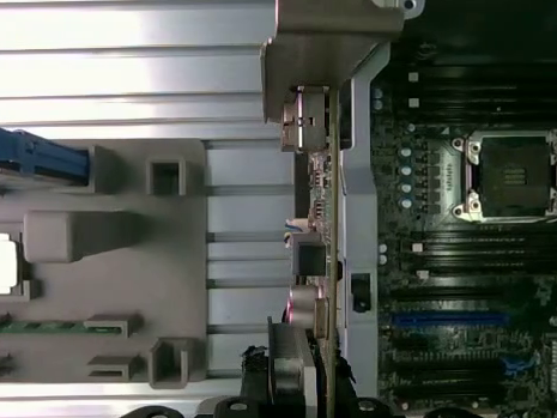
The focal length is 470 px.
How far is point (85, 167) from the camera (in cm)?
36.0
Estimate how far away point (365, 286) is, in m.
0.238
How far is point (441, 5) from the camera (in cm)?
24.8
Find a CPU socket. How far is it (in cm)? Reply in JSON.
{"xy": [512, 168], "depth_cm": 38.4}
